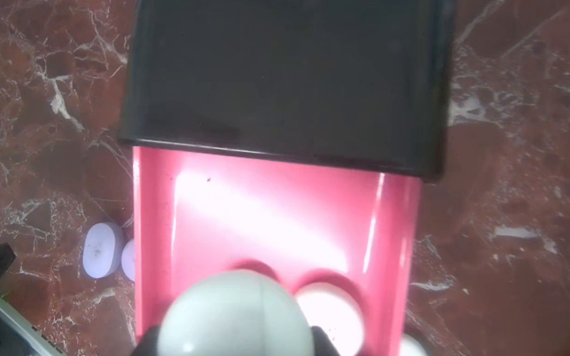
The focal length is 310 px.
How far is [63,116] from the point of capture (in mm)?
373

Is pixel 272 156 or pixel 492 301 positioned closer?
pixel 272 156

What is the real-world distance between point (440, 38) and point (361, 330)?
0.164 m

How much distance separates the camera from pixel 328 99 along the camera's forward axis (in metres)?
0.165

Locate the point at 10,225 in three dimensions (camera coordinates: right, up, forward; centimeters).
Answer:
(-37.3, -6.2, 37.0)

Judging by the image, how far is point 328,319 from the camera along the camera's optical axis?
0.688 feet

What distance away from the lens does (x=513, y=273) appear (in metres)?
0.331

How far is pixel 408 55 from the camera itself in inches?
6.44

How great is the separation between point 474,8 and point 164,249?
36.9 centimetres

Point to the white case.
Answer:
(235, 346)

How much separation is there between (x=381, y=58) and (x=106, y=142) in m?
0.344

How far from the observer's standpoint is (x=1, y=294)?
365 millimetres

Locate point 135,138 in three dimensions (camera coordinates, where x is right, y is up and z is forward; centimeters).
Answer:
(-8.9, 2.2, 17.3)

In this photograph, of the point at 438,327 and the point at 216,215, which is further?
the point at 438,327

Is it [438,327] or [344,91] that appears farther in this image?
[438,327]

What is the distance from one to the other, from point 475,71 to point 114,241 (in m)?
0.416

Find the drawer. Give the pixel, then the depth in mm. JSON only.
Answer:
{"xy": [276, 222], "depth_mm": 224}

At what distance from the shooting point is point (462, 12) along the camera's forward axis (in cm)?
34.7

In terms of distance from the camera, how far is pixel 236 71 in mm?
169
